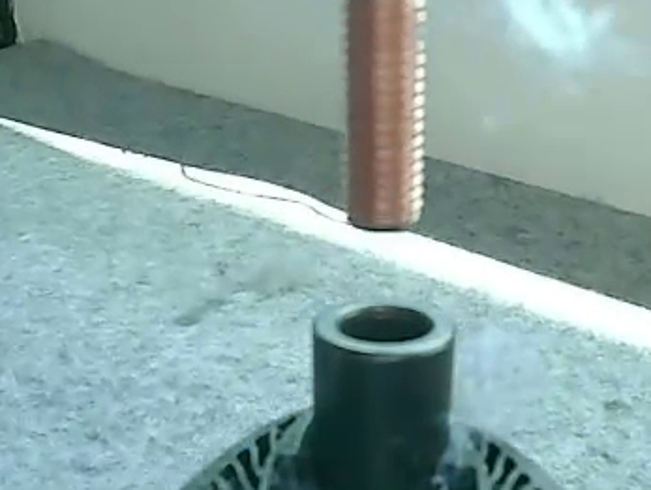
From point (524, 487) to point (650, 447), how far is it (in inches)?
9.09

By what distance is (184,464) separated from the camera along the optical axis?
310 millimetres

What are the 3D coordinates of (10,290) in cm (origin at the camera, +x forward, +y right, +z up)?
(42.0, -14.7, -2.2)

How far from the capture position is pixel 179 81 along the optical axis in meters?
0.69

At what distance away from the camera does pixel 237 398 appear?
342 millimetres

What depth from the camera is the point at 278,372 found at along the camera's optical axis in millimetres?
356

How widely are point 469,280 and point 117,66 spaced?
424 mm

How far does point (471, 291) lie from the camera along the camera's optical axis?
0.41 metres

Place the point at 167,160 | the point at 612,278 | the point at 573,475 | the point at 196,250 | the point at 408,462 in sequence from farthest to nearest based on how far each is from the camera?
the point at 167,160, the point at 196,250, the point at 612,278, the point at 573,475, the point at 408,462

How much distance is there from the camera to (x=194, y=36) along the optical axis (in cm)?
65.8

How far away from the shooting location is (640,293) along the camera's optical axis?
0.40 m

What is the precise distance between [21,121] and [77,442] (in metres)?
0.35

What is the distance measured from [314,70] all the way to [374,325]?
0.50 m

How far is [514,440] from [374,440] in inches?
8.92

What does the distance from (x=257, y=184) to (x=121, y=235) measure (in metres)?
0.09

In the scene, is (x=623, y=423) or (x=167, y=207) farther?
(x=167, y=207)

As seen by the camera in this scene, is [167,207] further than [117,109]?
No

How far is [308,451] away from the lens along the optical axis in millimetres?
111

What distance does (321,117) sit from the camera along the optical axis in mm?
608

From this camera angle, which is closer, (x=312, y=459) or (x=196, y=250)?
(x=312, y=459)

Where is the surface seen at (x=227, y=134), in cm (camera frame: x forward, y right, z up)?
(59.2, -6.6, 7.5)

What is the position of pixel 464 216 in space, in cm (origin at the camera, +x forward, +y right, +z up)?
(47.9, 7.9, 1.6)

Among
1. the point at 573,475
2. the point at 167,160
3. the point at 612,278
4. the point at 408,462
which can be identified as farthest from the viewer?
the point at 167,160
